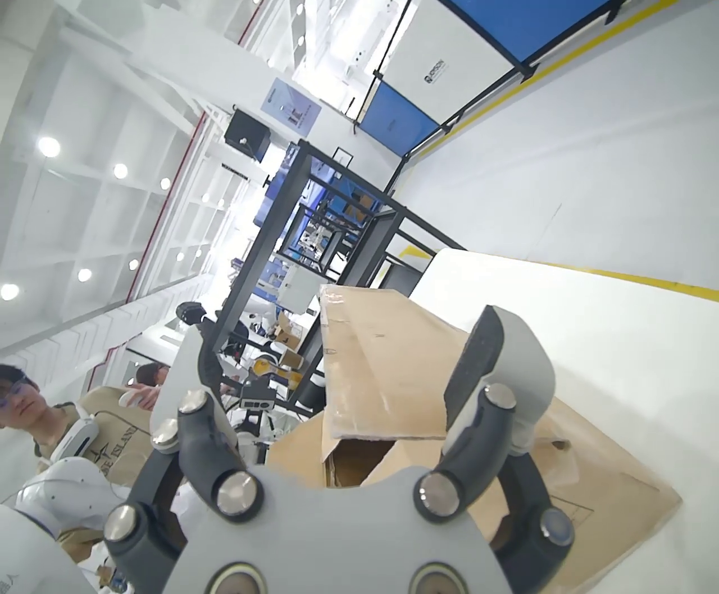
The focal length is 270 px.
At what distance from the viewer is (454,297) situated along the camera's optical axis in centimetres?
55.4

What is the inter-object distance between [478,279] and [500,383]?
0.49 meters

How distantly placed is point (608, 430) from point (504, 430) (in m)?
0.28

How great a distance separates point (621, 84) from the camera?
1132 millimetres

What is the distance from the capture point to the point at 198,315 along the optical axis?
1651mm

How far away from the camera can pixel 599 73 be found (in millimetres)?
1301

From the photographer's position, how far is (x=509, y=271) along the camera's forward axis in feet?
1.47

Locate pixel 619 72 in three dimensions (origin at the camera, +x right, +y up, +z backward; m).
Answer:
(1.345, 1.113, -1.171)

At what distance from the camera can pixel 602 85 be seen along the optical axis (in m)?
1.25

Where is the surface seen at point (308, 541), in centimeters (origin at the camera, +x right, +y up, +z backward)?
(-0.9, -5.2, -5.6)

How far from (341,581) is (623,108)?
1.83 m

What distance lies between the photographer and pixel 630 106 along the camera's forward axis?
104.4 centimetres

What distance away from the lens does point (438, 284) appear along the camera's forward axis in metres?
0.63

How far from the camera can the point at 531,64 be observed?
6.483ft

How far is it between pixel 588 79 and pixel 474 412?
223.0 centimetres

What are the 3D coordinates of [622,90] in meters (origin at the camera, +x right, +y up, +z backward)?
(1.278, 0.963, -1.111)
